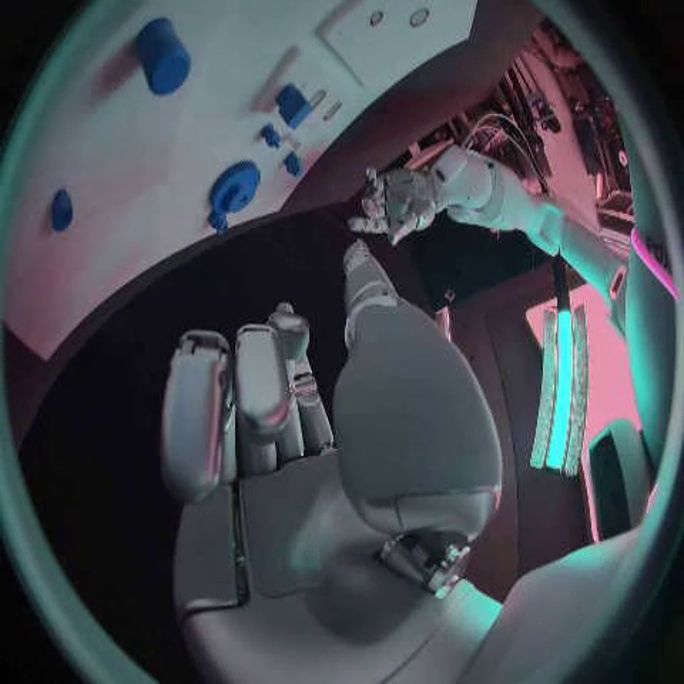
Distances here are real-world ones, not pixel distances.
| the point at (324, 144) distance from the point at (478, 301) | 286.2cm. |
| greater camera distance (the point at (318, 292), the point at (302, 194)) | The point at (318, 292). |
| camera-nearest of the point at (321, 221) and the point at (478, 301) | The point at (321, 221). |
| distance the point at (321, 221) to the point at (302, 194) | 77.5cm. |
